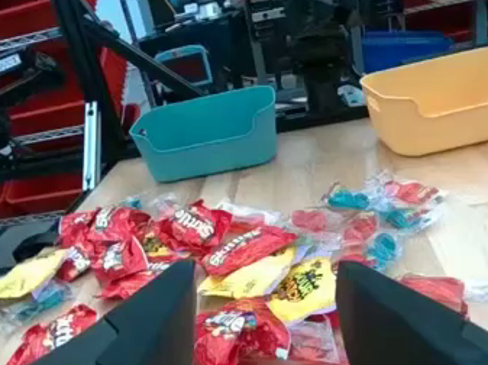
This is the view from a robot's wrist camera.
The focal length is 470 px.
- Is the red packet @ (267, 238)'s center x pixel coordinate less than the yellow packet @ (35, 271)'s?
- no
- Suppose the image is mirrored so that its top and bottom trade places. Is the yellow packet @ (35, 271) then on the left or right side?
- left
